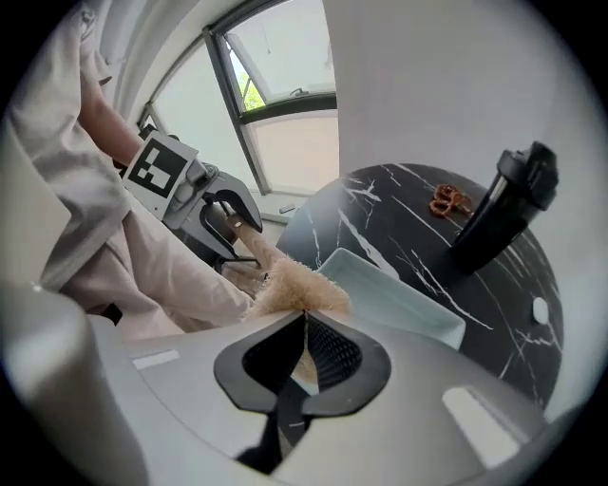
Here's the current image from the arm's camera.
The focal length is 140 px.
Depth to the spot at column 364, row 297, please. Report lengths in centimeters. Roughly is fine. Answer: 18 centimeters from the camera.
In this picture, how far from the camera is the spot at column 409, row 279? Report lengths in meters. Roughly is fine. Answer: Estimated at 0.19 meters.
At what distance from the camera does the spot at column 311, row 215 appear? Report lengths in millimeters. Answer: Depth: 306 millimeters.
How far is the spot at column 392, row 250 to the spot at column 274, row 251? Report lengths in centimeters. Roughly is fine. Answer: ~19 centimeters
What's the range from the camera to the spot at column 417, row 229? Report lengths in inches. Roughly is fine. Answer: About 9 inches from the camera.
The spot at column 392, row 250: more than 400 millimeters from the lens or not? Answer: No.
